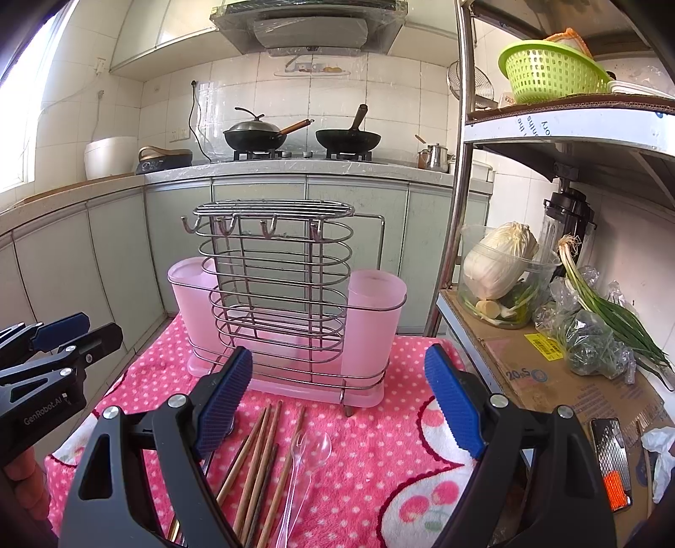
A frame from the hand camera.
Give me the depth of the pink cup at 371,320. Report lengths in centimeters.
Approximately 24.1 cm.

Give me the depth of the chopsticks at 257,455. Report lengths in centimeters.
Approximately 22.3 cm.

Give me the depth of pixel 401,339. Report lengths in centimeters.
Approximately 42.2 cm.

Give me the depth of pixel 366,254. Report lengths in centimeters.
Approximately 105.1 cm.

Give me the depth of the pink towel at 379,463. Report lengths in centimeters.
Approximately 22.6 cm.

Give me the depth of pixel 452,104. Report lengths in centimeters.
Approximately 119.2 cm.

